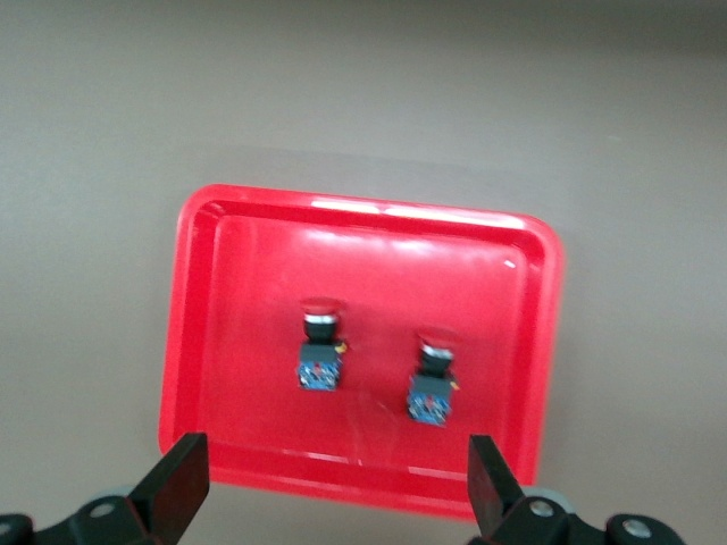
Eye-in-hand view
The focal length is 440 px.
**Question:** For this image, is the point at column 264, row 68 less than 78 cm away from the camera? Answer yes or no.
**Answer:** Yes

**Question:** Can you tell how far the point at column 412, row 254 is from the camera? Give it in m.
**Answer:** 0.395 m

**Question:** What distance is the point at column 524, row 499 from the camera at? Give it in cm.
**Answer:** 11.1 cm

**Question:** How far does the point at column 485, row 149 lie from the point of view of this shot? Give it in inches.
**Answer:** 15.3 in

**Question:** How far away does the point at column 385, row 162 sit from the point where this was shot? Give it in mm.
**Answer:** 395 mm

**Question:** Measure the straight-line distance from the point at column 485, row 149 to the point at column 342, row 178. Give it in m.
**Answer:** 0.130 m

